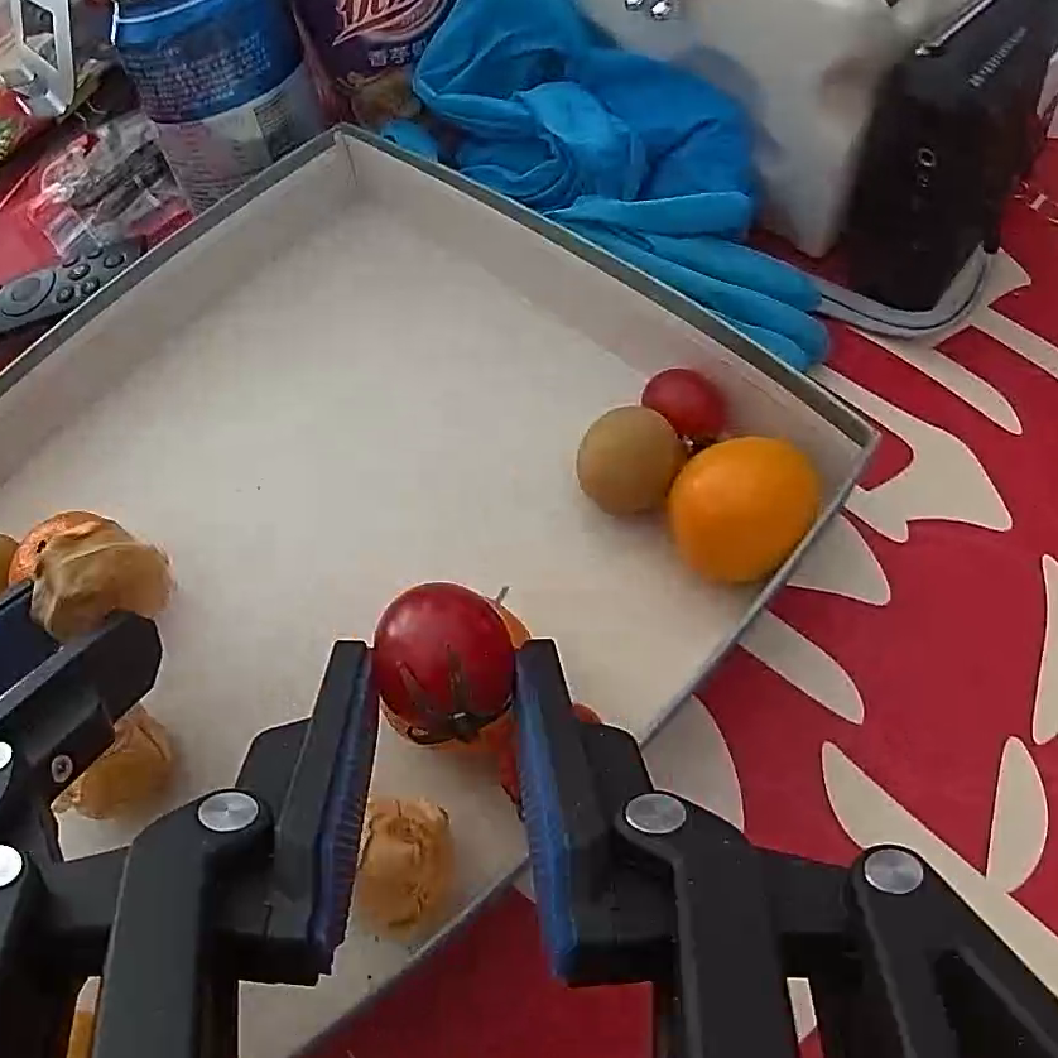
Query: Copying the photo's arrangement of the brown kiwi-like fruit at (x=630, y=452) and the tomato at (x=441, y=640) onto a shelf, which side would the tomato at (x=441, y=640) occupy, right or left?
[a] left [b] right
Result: [a] left
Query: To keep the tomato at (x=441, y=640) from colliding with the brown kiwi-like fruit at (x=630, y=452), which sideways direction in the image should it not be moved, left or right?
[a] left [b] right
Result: [b] right
